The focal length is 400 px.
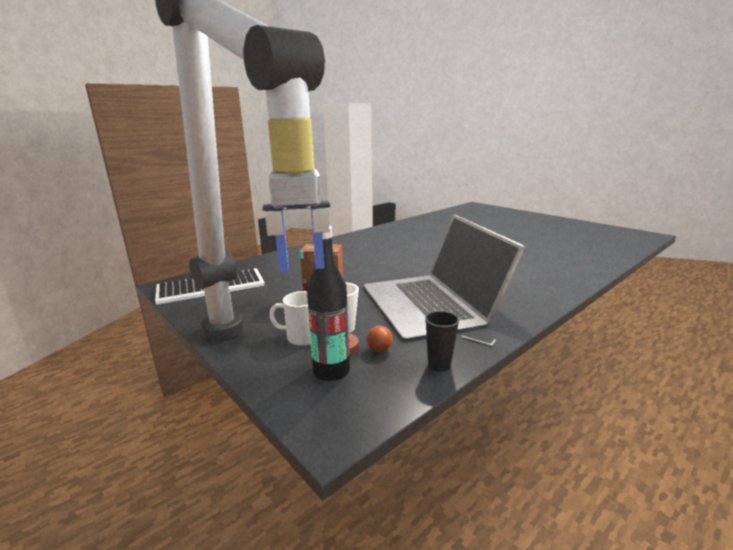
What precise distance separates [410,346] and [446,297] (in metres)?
0.257

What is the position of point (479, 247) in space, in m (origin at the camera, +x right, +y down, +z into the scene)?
(0.299, -0.074, 1.071)

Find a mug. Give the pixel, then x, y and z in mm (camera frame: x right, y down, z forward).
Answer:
[294,318], at (-160, 97, 899)

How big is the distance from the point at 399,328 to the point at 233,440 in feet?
3.947

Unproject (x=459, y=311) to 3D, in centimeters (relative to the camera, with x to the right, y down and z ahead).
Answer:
(23.9, 9.3, 104.0)

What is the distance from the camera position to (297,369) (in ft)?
2.737

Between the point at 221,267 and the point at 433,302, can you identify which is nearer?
the point at 221,267

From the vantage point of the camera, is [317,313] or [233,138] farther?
[233,138]

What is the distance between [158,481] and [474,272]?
4.777 ft

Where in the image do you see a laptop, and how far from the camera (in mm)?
[452,282], 1149 mm

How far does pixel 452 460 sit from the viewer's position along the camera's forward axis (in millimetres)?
1649

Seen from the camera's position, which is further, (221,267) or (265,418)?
(221,267)

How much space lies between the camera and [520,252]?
3.061 feet

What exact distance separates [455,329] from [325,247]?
0.297 metres

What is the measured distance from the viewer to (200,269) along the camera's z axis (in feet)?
2.859

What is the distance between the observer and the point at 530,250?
151.3 centimetres

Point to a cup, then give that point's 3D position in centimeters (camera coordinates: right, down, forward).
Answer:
(441, 338), at (14.4, 12.3, 78.3)

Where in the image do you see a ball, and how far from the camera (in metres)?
[379,338], 0.860 metres

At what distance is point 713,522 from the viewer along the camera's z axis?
1.387 m

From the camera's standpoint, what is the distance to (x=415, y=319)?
100.3 cm

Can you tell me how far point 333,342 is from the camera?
30.18 inches
